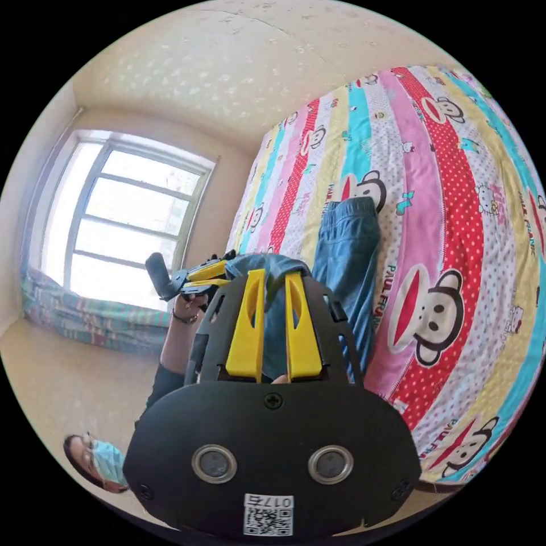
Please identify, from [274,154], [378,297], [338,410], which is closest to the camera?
[338,410]

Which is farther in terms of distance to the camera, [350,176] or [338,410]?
[350,176]

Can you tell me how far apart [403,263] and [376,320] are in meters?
0.153

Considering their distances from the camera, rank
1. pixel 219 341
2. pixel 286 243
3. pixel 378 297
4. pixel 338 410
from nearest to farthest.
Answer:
pixel 338 410, pixel 219 341, pixel 378 297, pixel 286 243

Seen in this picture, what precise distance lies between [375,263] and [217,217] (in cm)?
145.5

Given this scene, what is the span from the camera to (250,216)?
988mm

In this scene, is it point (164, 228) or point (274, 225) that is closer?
point (274, 225)

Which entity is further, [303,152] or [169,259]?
[169,259]

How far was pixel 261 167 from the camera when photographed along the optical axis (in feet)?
3.353

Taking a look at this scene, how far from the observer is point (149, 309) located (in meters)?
1.107

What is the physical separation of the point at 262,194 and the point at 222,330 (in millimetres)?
1019

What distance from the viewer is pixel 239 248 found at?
1.003m

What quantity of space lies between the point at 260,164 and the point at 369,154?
36.00 inches

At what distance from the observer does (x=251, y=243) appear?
0.884 metres

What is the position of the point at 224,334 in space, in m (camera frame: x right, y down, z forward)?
(-0.023, 0.027, 0.073)

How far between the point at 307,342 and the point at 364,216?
41.2 centimetres

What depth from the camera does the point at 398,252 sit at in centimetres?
31.2

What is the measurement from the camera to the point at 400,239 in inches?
12.24

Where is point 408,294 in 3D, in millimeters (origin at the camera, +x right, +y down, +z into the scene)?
(306, 38, 281)

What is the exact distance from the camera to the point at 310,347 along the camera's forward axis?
6.8 centimetres

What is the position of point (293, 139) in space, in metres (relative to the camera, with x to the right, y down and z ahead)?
(0.129, -0.863, 0.772)

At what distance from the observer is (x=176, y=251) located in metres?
1.458

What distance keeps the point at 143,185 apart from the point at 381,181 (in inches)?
75.76
